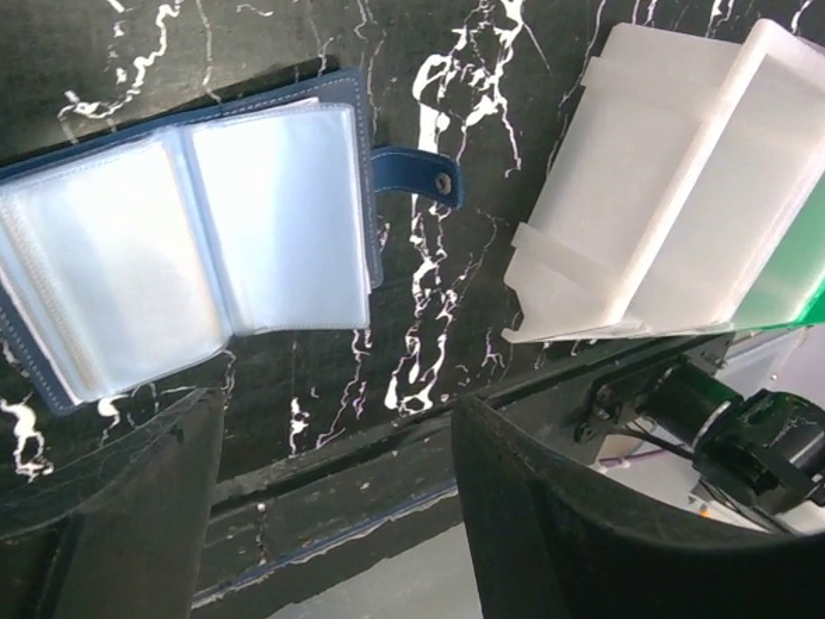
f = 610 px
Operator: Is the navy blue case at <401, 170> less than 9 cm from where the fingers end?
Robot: No
